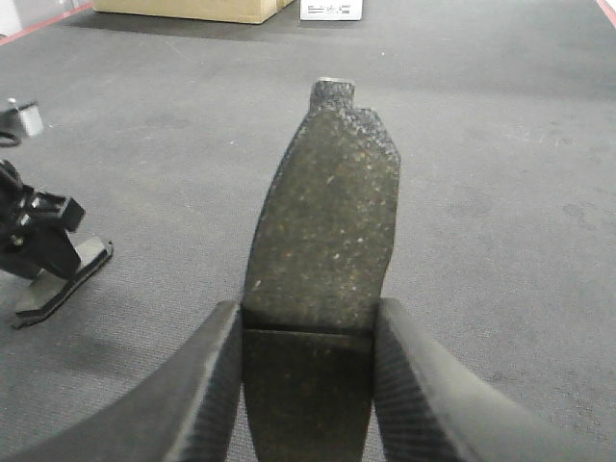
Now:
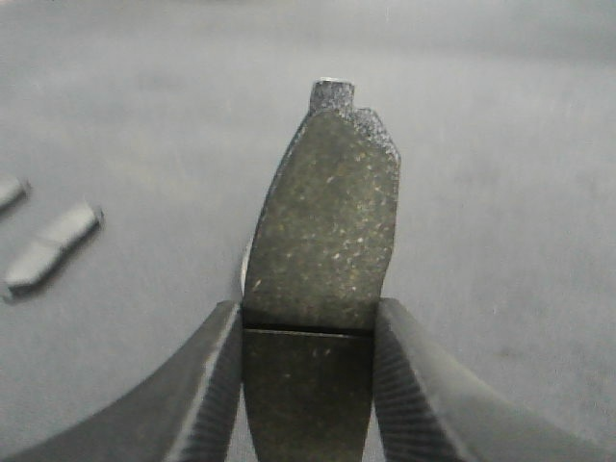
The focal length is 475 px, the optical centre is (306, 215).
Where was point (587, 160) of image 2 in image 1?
[575, 191]
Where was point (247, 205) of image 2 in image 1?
[249, 236]
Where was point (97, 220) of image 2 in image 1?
[105, 252]
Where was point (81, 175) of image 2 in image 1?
[89, 208]
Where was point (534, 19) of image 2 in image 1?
[523, 58]
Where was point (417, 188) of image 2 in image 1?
[412, 218]
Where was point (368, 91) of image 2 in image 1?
hidden
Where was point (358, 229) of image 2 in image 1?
moved
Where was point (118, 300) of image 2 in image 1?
[124, 328]
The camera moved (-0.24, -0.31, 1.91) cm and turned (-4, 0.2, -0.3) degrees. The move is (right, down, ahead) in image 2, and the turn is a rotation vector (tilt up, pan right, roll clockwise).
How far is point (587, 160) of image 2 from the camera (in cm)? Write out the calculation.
Match in image 1: (575, 191)
Lens distortion: small
Without the rotation = (575, 191) rotated by (4, -0.2, 0.3) degrees = (575, 159)
Parallax in x = 575 - 587 = -12 px
Pixels from centre = 575 - 306 = 269 px
Depth = (focal length × move right - pixels from centre × move ahead) / parallax = (475 × (-0.24) - 269 × 1.91) / (-12) = (-114 - 513.79) / (-12) = -627.79 / (-12) = 52.3 cm
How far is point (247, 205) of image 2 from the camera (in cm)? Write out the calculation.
Match in image 1: (249, 236)
Lens distortion: small
Without the rotation = (249, 236) rotated by (4, -0.2, 0.3) degrees = (247, 203)
Parallax in y = 203 - 205 = -2 px, too small to triangulate
Depth ≈ 47.7 cm
